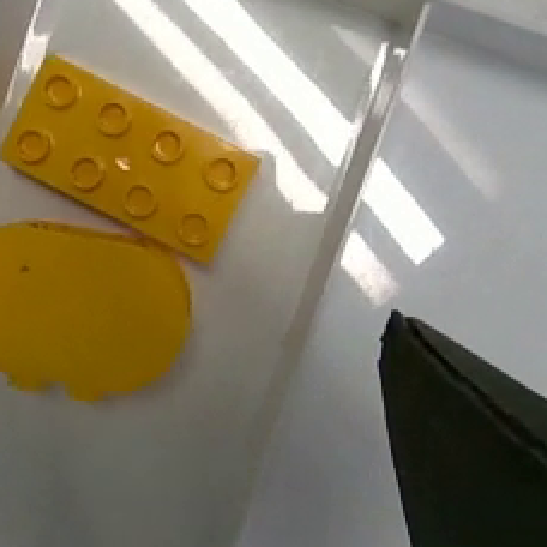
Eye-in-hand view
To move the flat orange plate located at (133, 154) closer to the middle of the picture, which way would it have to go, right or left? right
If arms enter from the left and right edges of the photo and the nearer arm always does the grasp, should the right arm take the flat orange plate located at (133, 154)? no
